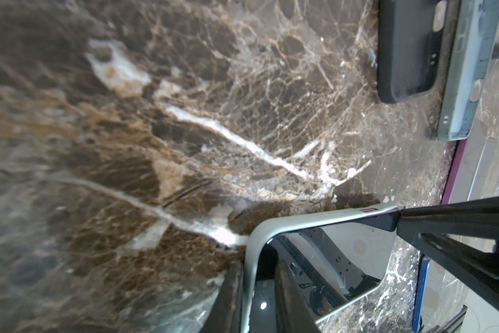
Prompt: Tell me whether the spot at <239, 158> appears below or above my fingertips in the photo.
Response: Above

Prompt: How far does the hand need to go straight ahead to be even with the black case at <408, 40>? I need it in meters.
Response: ~0.098 m

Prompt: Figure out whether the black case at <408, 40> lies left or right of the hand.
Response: Right

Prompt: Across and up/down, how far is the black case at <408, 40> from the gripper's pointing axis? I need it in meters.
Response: 0.113 m to the right, 0.103 m up

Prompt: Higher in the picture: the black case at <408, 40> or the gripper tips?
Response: The black case at <408, 40>

